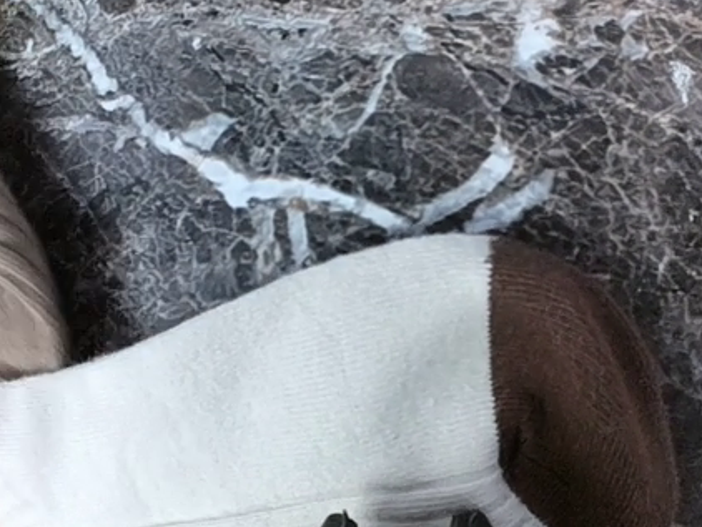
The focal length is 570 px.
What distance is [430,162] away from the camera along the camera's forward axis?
0.108 metres

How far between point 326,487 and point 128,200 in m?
0.081

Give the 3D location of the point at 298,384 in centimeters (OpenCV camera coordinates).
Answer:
(-1.0, 2.3, 10.5)

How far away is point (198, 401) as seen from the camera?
0.111m

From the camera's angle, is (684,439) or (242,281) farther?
(242,281)

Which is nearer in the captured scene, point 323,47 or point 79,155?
point 323,47

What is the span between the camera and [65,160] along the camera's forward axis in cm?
14.1

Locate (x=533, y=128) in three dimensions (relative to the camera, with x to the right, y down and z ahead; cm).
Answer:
(3.4, -2.6, 10.2)

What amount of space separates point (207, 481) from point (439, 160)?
0.264ft

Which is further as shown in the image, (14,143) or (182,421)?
(14,143)

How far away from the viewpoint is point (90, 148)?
13.8cm

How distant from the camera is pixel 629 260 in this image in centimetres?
9.5

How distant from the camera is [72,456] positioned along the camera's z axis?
12.1cm

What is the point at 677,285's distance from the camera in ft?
0.300

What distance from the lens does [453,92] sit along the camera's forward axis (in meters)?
0.108

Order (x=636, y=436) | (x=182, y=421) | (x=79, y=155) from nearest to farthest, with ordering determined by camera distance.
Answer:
(x=636, y=436)
(x=182, y=421)
(x=79, y=155)

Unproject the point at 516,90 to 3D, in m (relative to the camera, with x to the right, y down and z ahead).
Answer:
(0.032, -0.034, 0.104)

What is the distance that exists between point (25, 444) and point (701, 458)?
0.152 meters

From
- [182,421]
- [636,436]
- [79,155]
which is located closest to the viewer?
[636,436]

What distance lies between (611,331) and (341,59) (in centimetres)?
7.7

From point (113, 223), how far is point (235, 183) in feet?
0.118

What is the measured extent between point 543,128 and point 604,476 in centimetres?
6.4

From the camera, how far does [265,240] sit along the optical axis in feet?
0.388
